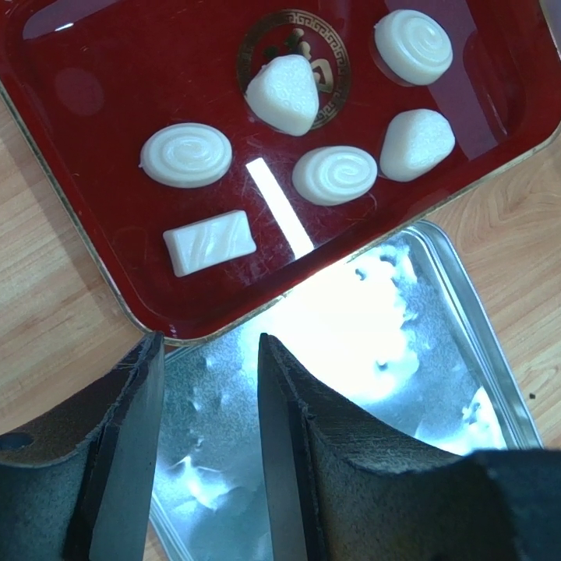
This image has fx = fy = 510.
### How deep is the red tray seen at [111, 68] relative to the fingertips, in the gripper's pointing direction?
Looks like 5.0 inches.

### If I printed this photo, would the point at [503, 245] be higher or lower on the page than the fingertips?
The point at [503, 245] is higher in the photo.

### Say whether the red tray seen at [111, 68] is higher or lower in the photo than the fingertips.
In the photo, the red tray seen at [111, 68] appears higher than the fingertips.

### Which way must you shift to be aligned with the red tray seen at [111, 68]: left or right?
Looks like left.

